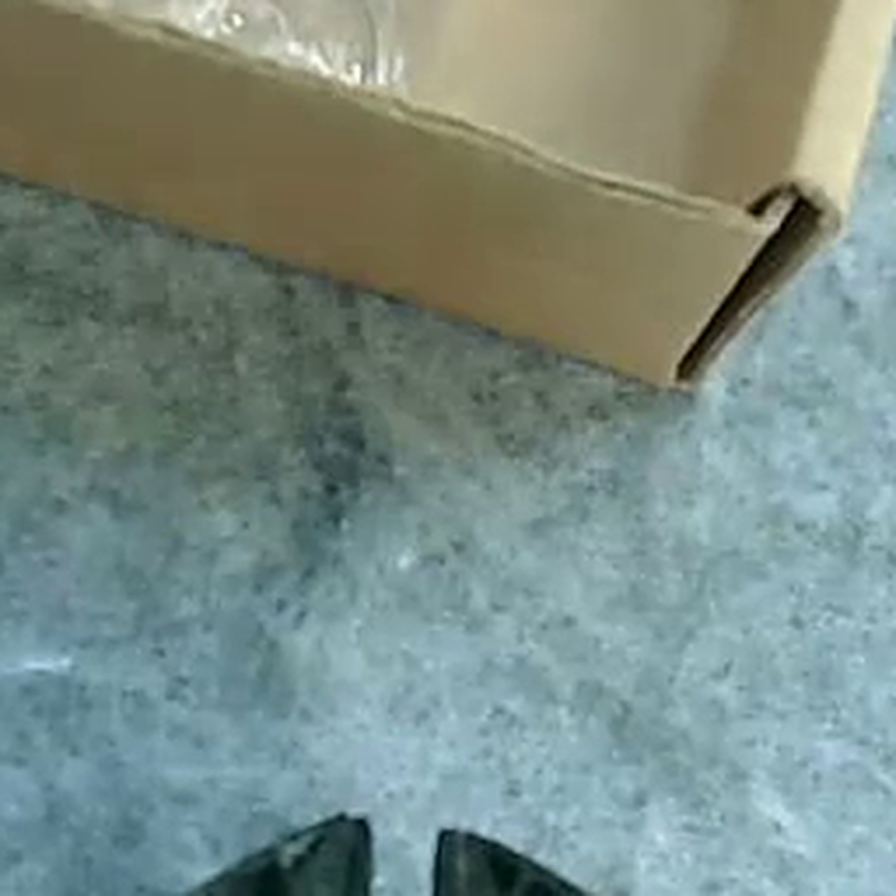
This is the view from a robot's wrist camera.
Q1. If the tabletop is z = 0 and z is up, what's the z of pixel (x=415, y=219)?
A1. 1.9 centimeters

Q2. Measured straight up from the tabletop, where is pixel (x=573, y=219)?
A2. 2.9 centimeters

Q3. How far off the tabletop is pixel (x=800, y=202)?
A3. 3.7 centimeters

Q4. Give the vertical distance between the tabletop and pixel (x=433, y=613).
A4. 0.0 centimeters

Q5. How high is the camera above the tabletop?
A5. 14.9 centimeters

